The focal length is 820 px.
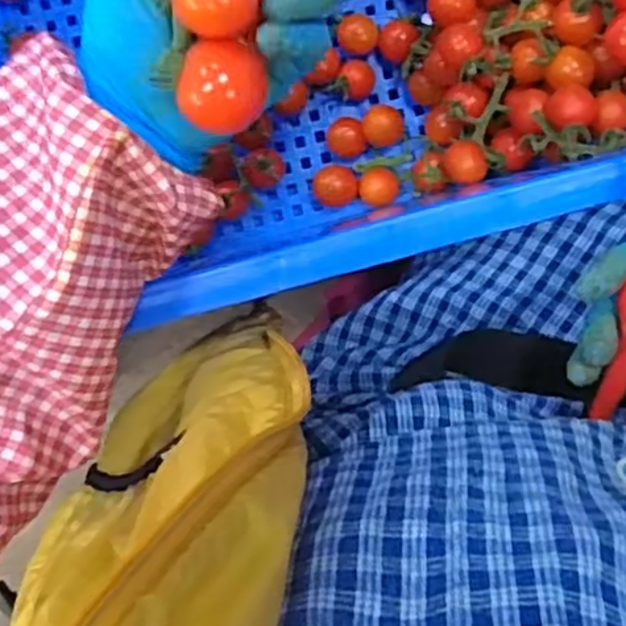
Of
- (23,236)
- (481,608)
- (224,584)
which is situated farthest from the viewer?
(23,236)

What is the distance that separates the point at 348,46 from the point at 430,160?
83 mm

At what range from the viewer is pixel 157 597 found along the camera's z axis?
167 millimetres

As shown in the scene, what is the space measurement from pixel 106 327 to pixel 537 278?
0.23 m

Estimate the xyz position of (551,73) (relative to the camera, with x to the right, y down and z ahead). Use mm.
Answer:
(124, -125, 408)

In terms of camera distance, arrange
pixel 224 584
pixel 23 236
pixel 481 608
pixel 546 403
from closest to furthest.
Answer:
pixel 224 584 < pixel 481 608 < pixel 23 236 < pixel 546 403

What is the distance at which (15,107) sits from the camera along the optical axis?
29.4 cm

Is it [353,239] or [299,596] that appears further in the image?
[353,239]

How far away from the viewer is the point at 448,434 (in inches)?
11.56

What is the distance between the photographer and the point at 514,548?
0.22m

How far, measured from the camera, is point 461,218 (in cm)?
34.0

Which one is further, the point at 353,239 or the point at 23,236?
the point at 353,239

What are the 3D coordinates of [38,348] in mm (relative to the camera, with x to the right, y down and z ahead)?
(-92, 11, 285)

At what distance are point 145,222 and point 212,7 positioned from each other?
9.0cm

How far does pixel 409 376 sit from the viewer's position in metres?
0.43

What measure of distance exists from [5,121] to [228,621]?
0.20 meters

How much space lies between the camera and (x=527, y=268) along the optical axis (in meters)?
0.42

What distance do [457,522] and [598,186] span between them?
0.18m

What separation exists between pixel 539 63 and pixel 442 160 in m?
0.08

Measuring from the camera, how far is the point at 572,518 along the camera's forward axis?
0.23m

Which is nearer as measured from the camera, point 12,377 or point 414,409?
point 12,377

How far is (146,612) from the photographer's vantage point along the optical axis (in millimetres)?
163

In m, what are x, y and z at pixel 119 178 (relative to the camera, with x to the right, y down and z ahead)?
(-0.068, -0.048, 0.293)
